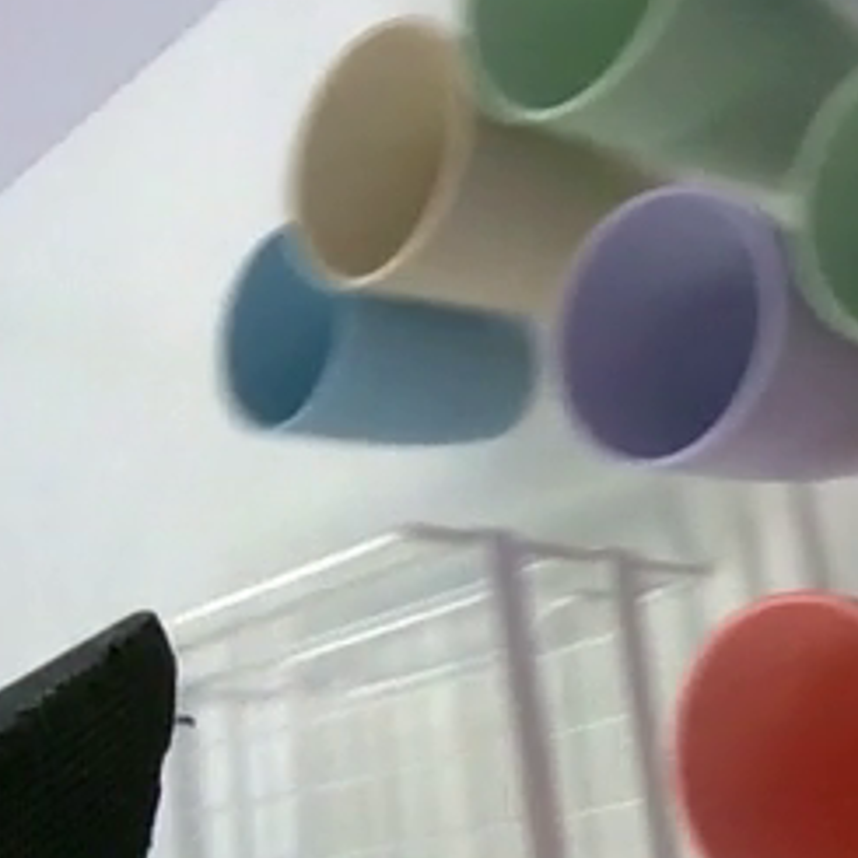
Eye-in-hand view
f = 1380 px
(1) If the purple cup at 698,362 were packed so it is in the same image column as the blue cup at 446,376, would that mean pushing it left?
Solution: Yes
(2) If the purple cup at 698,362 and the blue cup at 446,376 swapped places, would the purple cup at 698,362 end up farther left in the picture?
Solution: Yes
